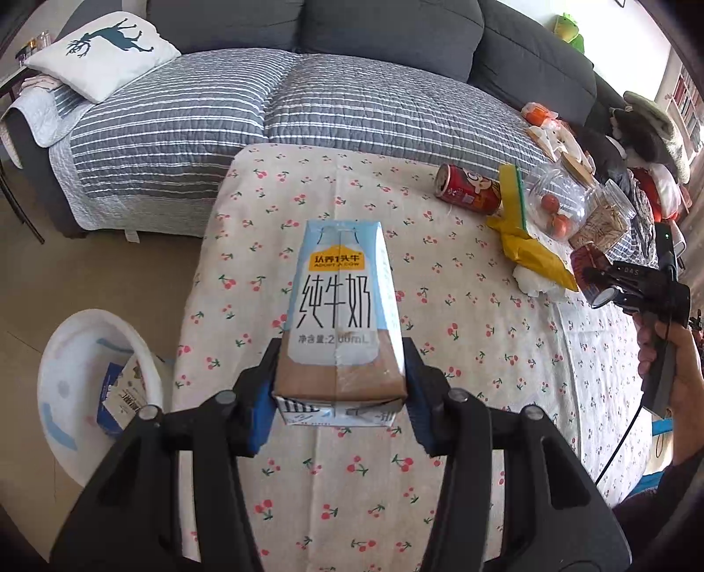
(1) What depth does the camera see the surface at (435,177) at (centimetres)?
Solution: Somewhere near 34.0 centimetres.
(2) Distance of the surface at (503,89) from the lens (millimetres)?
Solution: 586 millimetres.
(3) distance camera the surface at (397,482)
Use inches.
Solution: I'd estimate 5.9 inches.
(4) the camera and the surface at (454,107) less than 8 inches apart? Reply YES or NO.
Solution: NO
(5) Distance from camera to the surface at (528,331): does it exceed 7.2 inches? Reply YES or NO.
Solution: YES
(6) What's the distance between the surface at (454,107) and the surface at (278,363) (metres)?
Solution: 0.526 metres
